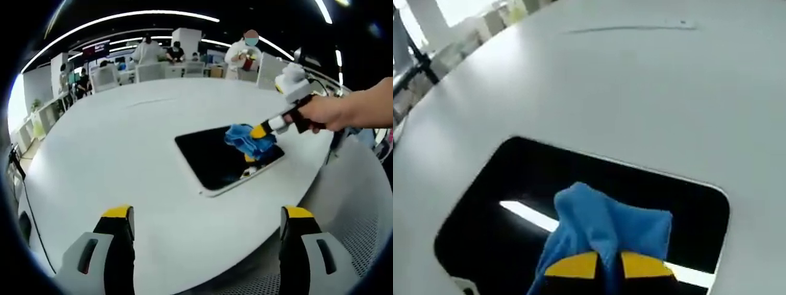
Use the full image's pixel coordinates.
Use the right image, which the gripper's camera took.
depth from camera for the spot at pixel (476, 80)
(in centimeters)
Depth: 43.3 cm.
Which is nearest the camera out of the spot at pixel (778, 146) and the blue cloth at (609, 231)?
I'd say the blue cloth at (609, 231).
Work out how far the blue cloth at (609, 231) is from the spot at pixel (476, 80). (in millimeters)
It comes to 459 mm.
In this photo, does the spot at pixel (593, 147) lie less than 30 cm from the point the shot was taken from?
Yes.
